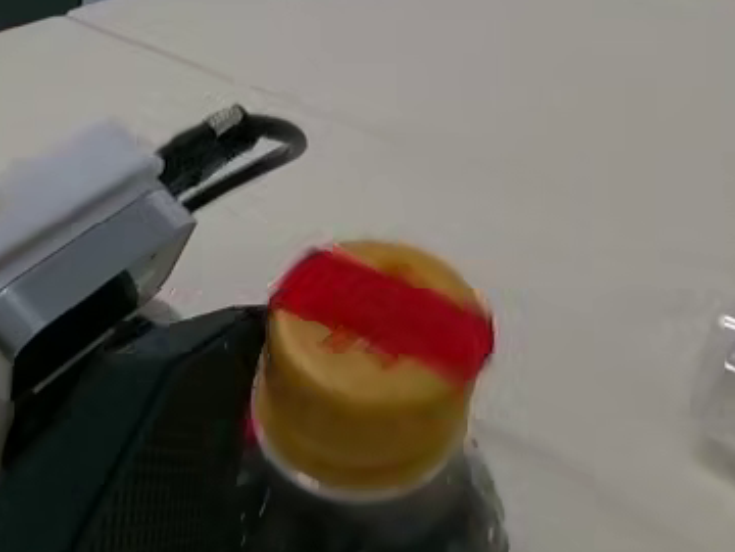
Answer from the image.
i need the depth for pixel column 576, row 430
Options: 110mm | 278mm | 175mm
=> 278mm
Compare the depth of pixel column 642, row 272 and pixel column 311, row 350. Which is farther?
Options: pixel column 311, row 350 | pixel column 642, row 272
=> pixel column 642, row 272
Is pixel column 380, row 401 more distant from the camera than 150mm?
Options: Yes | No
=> No
